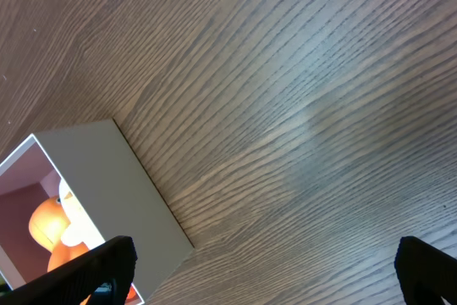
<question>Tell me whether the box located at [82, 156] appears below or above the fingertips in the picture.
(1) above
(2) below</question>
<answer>1</answer>
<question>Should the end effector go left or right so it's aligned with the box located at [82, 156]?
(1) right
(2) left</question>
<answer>2</answer>
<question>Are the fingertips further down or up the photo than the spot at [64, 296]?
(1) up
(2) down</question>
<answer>1</answer>
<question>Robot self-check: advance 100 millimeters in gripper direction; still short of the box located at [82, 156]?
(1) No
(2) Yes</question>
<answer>2</answer>
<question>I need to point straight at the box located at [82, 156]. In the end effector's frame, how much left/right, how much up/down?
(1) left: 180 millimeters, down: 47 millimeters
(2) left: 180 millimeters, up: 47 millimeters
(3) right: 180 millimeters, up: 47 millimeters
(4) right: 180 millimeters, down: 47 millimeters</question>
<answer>1</answer>
